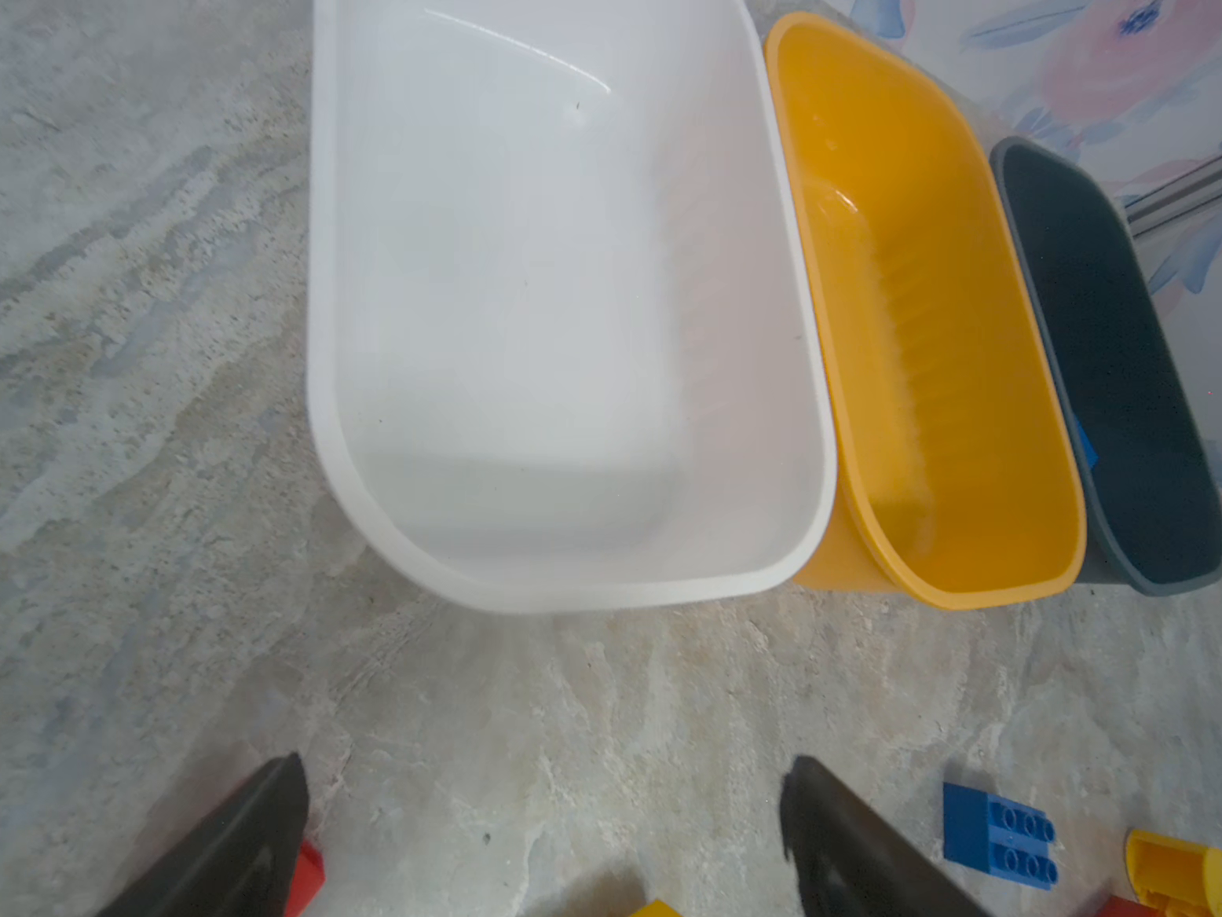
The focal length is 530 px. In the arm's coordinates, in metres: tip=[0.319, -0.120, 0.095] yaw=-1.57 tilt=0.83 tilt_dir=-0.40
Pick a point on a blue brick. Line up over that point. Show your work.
Blue brick: at (996, 833)
Going straight down, the gripper lands at: (431, 728)
Error right in the image ≈ 0.263 m
Error up in the image ≈ -0.053 m
Image right, in the arm's axes = (cos(yaw), sin(yaw)) = (cos(-1.57), sin(-1.57)) = (0.001, -1.000)
Image up, in the arm's axes = (-sin(yaw), cos(yaw)) = (1.000, 0.001)
Move = error right * image right + error up * image up = 0.263 * (0.001, -1.000) + (-0.053) * (1.000, 0.001) = (-0.053, -0.263) m
Goal = tip + move = (0.319, -0.120) + (-0.053, -0.263) = (0.266, -0.383) m
Length of the move = sqrt((-0.053)^2 + (-0.263)^2) = 0.268 m
Lined up before the move (within 0.02 m)? 0.268 >= 0.02, so no
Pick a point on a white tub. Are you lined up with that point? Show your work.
White tub: at (572, 417)
Going straight down, the gripper lands at: (431, 728)
Error right in the image ≈ 0.049 m
Error up in the image ≈ 0.105 m
Image right, in the arm's axes = (cos(yaw), sin(yaw)) = (cos(-1.57), sin(-1.57)) = (0.001, -1.000)
Image up, in the arm's axes = (-sin(yaw), cos(yaw)) = (1.000, 0.001)
Move = error right * image right + error up * image up = 0.049 * (0.001, -1.000) + 0.105 * (1.000, 0.001) = (0.105, -0.049) m
Goal = tip + move = (0.319, -0.120) + (0.105, -0.049) = (0.424, -0.169) m
Length of the move = sqrt(0.105^2 + (-0.049)^2) = 0.116 m
Lined up (within 0.02 m)? 0.116 >= 0.02, so no
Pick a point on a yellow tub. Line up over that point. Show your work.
Yellow tub: at (955, 525)
Going straight down, the gripper lands at: (431, 728)
Error right in the image ≈ 0.270 m
Error up in the image ≈ 0.082 m
Image right, in the arm's axes = (cos(yaw), sin(yaw)) = (cos(-1.57), sin(-1.57)) = (0.001, -1.000)
Image up, in the arm's axes = (-sin(yaw), cos(yaw)) = (1.000, 0.001)
Move = error right * image right + error up * image up = 0.270 * (0.001, -1.000) + 0.082 * (1.000, 0.001) = (0.082, -0.270) m
Goal = tip + move = (0.319, -0.120) + (0.082, -0.270) = (0.401, -0.390) m
Length of the move = sqrt(0.082^2 + (-0.270)^2) = 0.282 m
Lined up before the move (within 0.02 m)? 0.282 >= 0.02, so no
